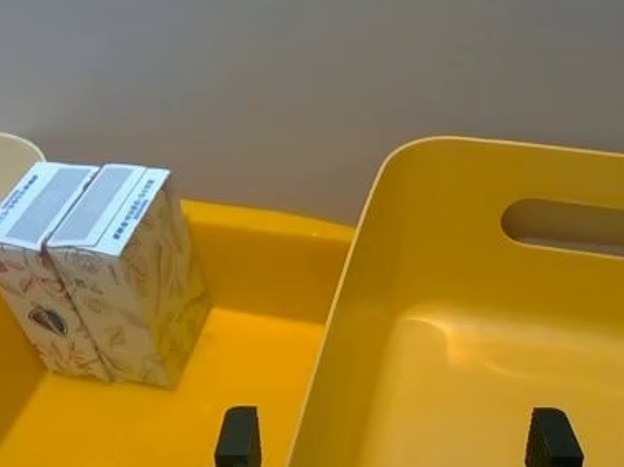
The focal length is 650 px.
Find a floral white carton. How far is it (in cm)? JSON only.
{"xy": [123, 252], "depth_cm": 27.4}
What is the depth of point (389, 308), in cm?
36.2
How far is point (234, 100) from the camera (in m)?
0.328
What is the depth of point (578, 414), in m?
0.342
